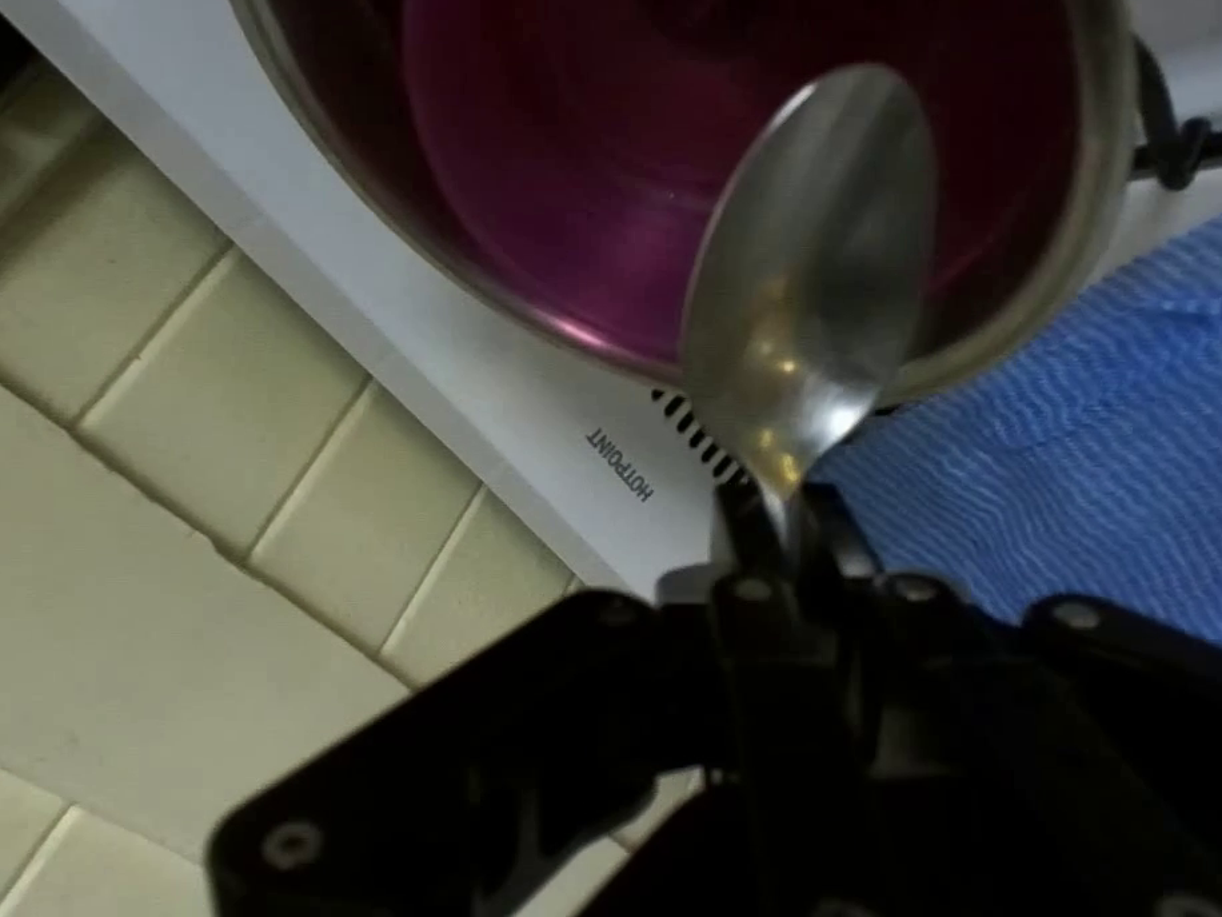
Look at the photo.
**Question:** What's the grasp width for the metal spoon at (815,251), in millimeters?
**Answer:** Approximately 37 mm

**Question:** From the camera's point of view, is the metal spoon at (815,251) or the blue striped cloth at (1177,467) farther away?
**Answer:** The blue striped cloth

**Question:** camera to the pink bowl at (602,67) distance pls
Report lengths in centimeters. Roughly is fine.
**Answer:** Approximately 21 cm

